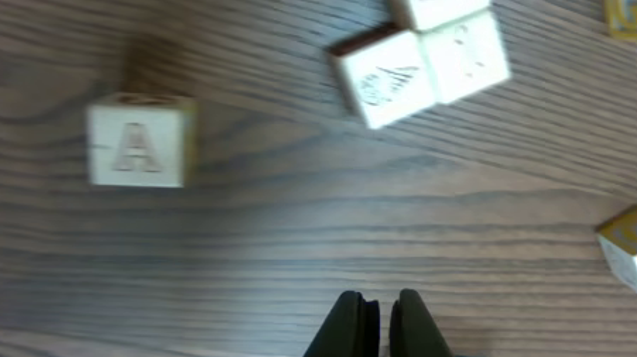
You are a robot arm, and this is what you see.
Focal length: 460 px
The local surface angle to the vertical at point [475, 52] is 89 deg.
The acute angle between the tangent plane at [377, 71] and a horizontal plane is 2 deg.
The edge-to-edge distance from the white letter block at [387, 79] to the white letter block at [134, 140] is 5.8cm.
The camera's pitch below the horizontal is 70 deg.
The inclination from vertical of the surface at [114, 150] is 89 deg.
